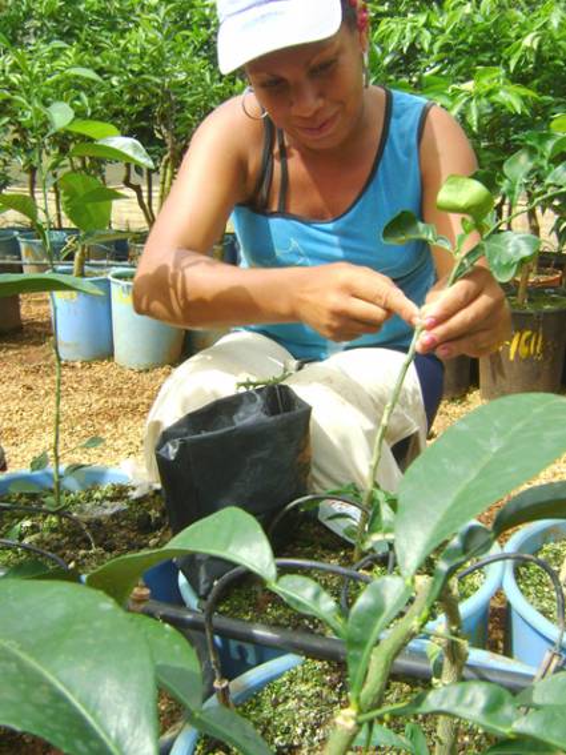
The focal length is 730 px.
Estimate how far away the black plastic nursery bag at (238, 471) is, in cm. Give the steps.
Opposite edges: (205, 405), (205, 596)
True size ≈ 28.4 cm
Size in pixels = 596 − 405 = 191 px
Depth = focal length × true size ÷ size in pixels = 730 × 28.4 ÷ 191 = 108.5 cm
